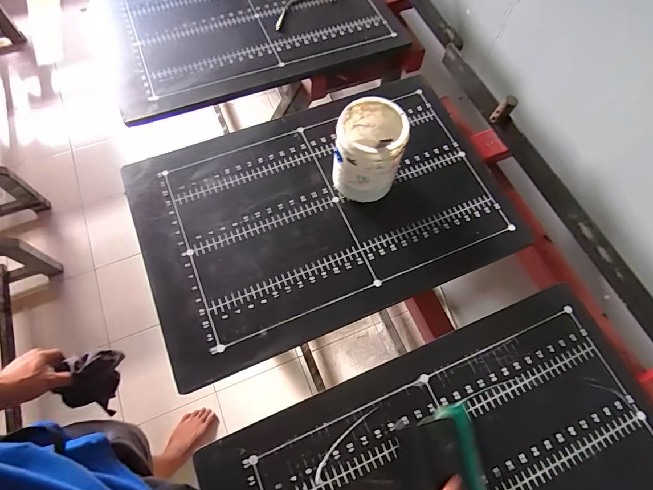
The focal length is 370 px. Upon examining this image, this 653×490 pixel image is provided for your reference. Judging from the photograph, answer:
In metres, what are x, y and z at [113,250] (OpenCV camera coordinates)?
(-0.941, 0.026, 1.645)

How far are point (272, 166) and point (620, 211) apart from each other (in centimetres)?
64.3

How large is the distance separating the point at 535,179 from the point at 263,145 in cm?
49.5

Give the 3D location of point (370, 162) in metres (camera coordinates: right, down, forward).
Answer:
(0.060, -0.115, 0.514)

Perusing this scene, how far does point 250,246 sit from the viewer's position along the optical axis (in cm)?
59.6

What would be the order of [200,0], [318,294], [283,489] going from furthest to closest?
[200,0] → [318,294] → [283,489]

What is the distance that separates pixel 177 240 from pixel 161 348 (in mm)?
1017

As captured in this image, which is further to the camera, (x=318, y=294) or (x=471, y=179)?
(x=471, y=179)

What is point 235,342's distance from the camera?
0.53 meters

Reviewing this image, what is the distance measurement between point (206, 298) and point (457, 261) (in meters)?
0.40

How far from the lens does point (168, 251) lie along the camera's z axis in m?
0.60

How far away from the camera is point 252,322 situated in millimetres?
549

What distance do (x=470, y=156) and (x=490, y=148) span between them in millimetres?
56

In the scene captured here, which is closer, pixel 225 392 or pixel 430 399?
pixel 430 399

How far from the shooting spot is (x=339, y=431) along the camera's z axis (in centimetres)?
49.1

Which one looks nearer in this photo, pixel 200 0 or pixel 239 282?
pixel 239 282

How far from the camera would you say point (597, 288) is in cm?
74.9

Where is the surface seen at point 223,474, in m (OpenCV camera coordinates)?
(-0.131, 0.290, 0.470)

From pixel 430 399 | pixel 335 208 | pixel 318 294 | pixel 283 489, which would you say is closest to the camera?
pixel 283 489

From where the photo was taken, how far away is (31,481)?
0.31 m

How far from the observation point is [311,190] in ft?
2.08

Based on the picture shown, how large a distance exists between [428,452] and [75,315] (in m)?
1.59

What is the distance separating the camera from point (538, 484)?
478 mm
